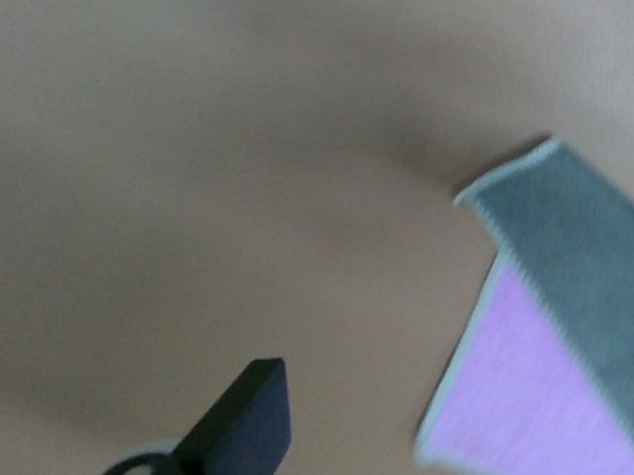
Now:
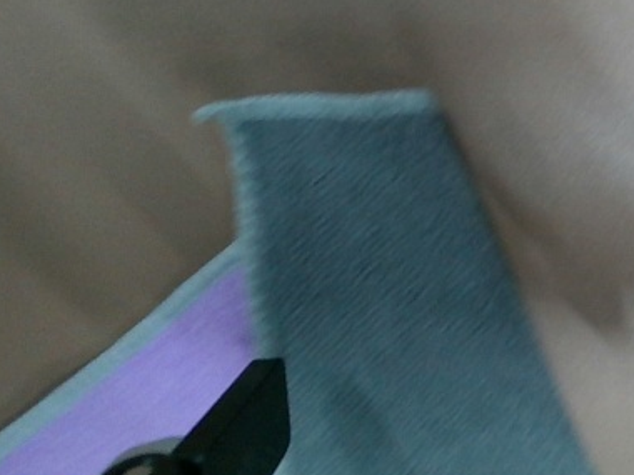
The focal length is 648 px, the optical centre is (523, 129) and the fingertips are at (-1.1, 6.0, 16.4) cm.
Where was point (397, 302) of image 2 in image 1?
[590, 245]
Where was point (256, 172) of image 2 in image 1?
[493, 214]
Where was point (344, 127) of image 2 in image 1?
[526, 174]
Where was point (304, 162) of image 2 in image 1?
[514, 198]
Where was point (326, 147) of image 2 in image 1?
[521, 187]
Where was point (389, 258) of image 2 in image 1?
[575, 225]
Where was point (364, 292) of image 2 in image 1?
[571, 248]
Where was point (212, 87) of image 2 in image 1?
[456, 184]
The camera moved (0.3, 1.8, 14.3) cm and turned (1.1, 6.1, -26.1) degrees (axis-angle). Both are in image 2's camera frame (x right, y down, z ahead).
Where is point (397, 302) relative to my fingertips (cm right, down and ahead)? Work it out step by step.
Same point in image 1: (590, 245)
Lens distortion: small
Corrected for the turn = (590, 245) rotated by (-1.1, -6.1, 26.1) degrees = (463, 260)
Disparity in x = 463 - 397 = 66 px
Pixels from centre = 463 - 523 = -60 px
Depth = (focal length * move right - pixels from centre * move ahead) / disparity = (648 * 0.3 - (-60) * 14.3) / 66 = (194.4 - (-858)) / 66 = 1052.4 / 66 = 15.9 cm
Right of the camera = (x - centre x) * depth / focal length = (397 - 523) * 15.9 / 648 = -3.1 cm
Down from the camera = (y - centre y) * depth / focal length = (302 - 129) * 15.9 / 648 = 4.2 cm
From the fingertips = (right, down, depth) - fingertips = (-3.1, 4.2, 15.9) - (-1.1, 6.0, 16.4) = (-2.0, -1.8, -0.5) cm
Between the fingers? maybe
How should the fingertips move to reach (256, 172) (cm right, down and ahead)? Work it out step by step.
Same point in image 1: (493, 214)
Lens distortion: small
Corrected for the turn = (493, 214) rotated by (-1.1, -6.1, 26.1) degrees = (388, 190)
Disparity in x = 388 - 256 = 132 px
Pixels from centre = 388 - 523 = -135 px
Depth = (focal length * move right - pixels from centre * move ahead) / disparity = (648 * 0.3 - (-135) * 14.3) / 132 = (194.4 - (-1930.5)) / 132 = 2124.9 / 132 = 16.1 cm
Right of the camera = (x - centre x) * depth / focal length = (256 - 523) * 16.1 / 648 = -6.6 cm
Down from the camera = (y - centre y) * depth / focal length = (172 - 129) * 16.1 / 648 = 1.1 cm
From the fingertips = (right, down, depth) - fingertips = (-6.6, 1.1, 16.1) - (-1.1, 6.0, 16.4) = (-5.5, -4.9, -0.3) cm
Between the fingers? no
